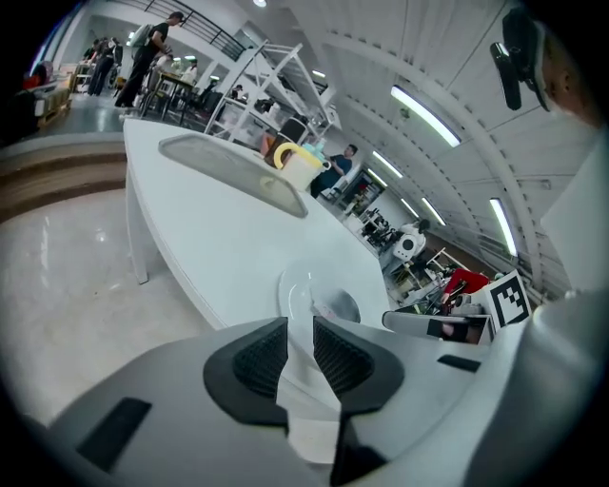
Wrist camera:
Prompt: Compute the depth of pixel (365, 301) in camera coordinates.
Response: The distance from the camera to pixel (365, 301) is 0.26 metres.

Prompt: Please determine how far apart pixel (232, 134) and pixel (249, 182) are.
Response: In the real scene, pixel (232, 134) and pixel (249, 182) are separated by 1.72 metres, point to point.

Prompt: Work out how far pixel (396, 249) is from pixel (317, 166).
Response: Measured in 3D, the distance from pixel (396, 249) to pixel (317, 166) is 2.09 metres.

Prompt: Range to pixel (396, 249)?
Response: Relative to the camera, pixel (396, 249) sits at a depth of 2.00 metres.

